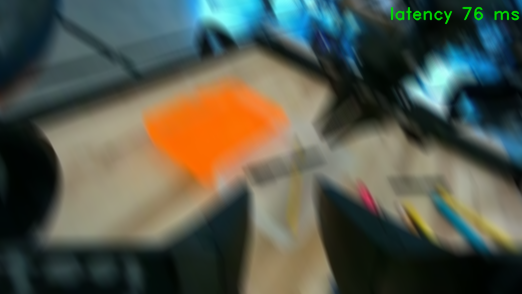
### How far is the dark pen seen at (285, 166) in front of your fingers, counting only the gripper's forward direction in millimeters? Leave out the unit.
284

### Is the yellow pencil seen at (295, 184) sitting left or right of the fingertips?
right

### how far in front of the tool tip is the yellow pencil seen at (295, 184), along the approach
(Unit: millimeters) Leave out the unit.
260

